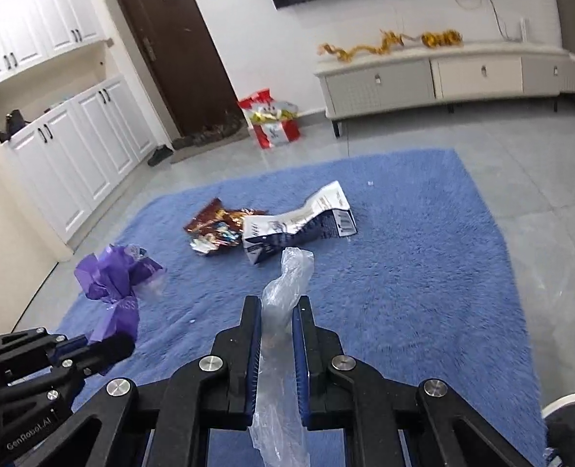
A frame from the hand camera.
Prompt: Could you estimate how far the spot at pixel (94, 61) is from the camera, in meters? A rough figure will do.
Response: ~2.1m

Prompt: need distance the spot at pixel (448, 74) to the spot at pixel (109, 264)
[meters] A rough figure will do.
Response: ~1.7m

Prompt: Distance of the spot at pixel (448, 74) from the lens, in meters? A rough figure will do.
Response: ~1.3m

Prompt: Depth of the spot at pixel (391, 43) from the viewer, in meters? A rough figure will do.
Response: ~1.4m

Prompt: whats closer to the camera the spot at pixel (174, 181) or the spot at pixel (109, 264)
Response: The spot at pixel (109, 264)

